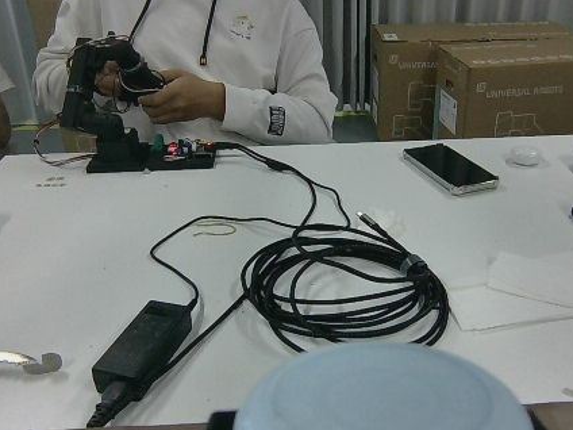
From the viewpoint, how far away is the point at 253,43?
129.2 centimetres

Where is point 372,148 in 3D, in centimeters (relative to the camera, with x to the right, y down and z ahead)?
(14.5, -11.3, 105.5)

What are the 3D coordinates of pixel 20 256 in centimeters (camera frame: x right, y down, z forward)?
(-32.5, 5.1, 79.2)

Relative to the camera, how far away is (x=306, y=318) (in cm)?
63.9

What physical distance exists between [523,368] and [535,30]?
2.73m

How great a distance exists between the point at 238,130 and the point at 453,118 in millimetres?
1615

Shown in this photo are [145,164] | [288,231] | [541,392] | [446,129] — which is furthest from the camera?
[446,129]

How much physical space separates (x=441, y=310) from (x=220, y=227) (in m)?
0.32

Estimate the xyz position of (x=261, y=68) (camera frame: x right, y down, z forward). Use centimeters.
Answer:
(-5.1, -30.0, 129.0)

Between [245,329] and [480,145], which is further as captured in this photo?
[480,145]

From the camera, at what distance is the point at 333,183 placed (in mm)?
938

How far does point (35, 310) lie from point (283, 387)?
2.075 feet

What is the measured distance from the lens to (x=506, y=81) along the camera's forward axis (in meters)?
2.43

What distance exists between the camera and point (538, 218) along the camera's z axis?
0.81 m

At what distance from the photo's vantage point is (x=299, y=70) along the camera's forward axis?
52.52 inches

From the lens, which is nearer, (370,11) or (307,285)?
(307,285)

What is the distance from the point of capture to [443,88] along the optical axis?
2691 mm

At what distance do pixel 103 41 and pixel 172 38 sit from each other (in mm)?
265

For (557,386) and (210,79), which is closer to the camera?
(557,386)

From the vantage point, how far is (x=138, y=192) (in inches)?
36.93

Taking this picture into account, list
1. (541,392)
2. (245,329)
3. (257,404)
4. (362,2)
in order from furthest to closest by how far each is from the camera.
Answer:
(362,2)
(245,329)
(541,392)
(257,404)

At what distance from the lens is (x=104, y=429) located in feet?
1.44

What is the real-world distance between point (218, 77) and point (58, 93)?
1.113 feet
